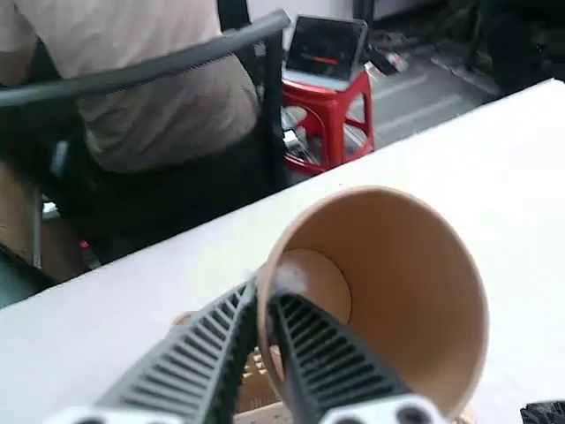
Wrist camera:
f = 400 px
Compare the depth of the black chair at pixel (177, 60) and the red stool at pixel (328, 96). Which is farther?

red stool

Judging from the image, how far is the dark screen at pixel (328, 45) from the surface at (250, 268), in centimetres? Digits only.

109.7

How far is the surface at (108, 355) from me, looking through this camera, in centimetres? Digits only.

42.7

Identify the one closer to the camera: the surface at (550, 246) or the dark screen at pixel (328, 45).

surface at (550, 246)

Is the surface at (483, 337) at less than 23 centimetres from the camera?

Yep

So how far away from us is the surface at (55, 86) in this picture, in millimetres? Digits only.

506

